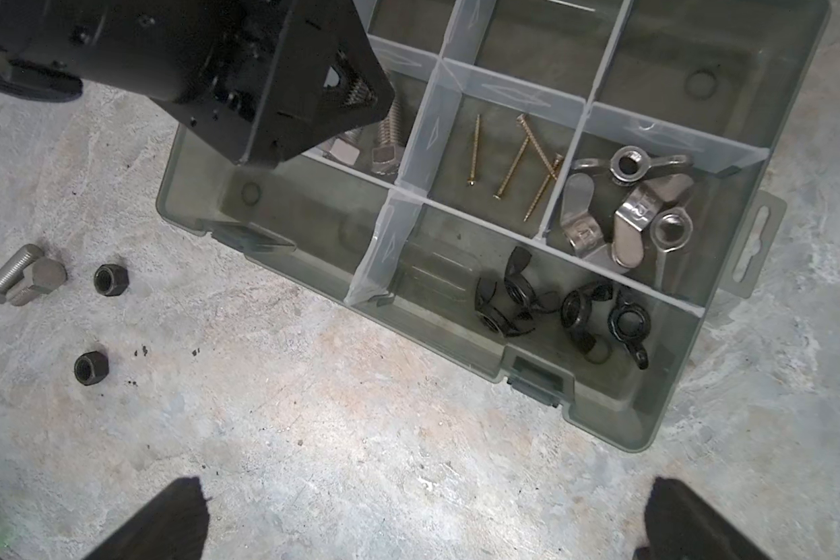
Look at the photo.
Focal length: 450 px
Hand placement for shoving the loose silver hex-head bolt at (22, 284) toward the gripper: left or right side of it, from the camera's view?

left

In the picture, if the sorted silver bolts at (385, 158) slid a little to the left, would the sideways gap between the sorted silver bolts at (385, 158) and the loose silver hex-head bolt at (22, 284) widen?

no

